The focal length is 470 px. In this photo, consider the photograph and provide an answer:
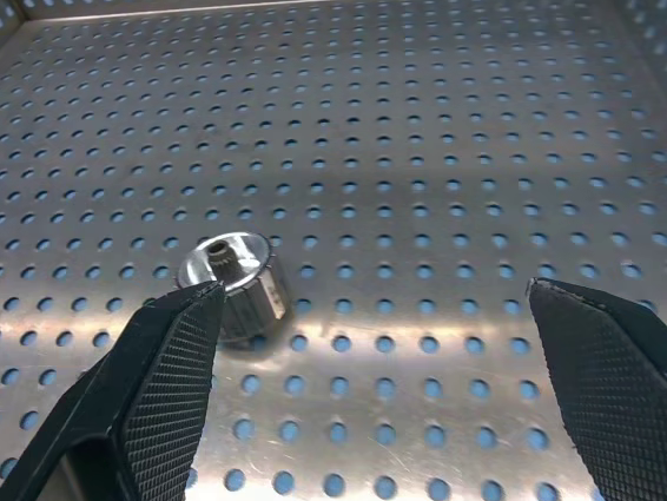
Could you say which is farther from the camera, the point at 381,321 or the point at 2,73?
the point at 2,73

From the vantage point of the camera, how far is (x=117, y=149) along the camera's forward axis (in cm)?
31.8

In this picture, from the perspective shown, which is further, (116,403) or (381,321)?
(381,321)

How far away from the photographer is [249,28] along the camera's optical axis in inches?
15.52

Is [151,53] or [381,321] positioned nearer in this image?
[381,321]

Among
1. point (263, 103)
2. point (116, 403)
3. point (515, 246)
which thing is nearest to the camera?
point (116, 403)

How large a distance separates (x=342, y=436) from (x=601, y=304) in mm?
137

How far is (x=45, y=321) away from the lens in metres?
0.23

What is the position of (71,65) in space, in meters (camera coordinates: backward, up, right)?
(-0.381, 0.156, -0.221)

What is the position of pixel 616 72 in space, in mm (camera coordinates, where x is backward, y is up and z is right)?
(-319, 123, 195)

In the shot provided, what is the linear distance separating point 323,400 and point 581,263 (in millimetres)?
146

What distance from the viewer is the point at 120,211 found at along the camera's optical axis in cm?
27.9

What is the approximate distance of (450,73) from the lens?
33.8 cm

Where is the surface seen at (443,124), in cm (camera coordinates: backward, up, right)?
(-30.7, 8.4, 7.2)

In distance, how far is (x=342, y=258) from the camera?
247mm

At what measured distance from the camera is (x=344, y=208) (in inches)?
10.62

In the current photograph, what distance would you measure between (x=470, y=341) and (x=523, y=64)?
0.23 meters

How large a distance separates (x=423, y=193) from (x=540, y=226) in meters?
0.07

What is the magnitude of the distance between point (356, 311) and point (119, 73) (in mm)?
294

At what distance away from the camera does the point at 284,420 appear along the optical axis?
0.20 m

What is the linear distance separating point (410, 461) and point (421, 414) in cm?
1.9

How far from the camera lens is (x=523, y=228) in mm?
252

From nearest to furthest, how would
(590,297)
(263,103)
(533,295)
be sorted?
(590,297) < (533,295) < (263,103)
